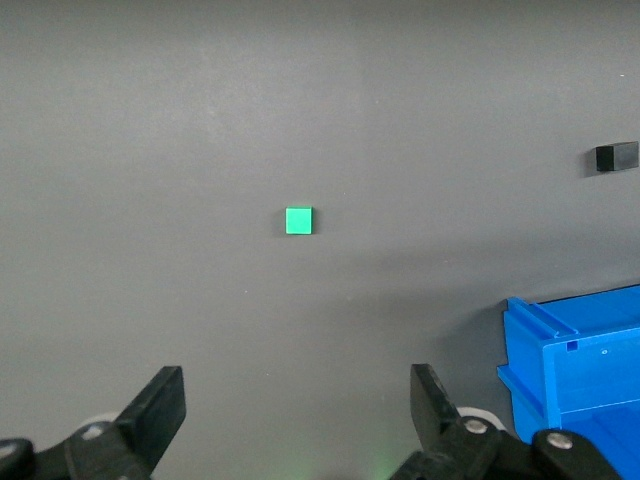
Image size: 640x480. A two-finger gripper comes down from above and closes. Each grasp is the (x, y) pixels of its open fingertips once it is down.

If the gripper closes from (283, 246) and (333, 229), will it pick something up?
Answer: No

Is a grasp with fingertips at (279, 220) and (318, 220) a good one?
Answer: Yes

